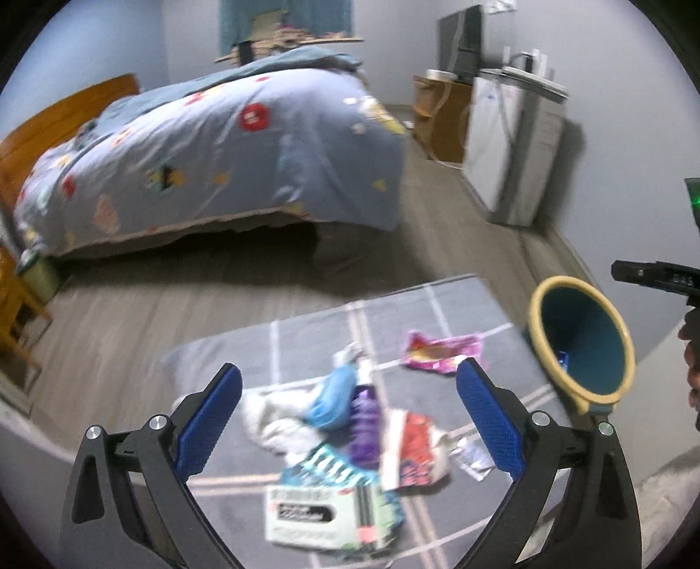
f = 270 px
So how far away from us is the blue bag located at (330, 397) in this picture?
10.8 in
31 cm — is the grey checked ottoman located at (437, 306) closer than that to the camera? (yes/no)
No
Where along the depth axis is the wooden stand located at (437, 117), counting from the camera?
47.5 in
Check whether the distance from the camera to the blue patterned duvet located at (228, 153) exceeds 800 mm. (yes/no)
No
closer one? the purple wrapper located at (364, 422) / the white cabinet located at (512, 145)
The purple wrapper
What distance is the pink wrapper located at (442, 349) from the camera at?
13.0 in
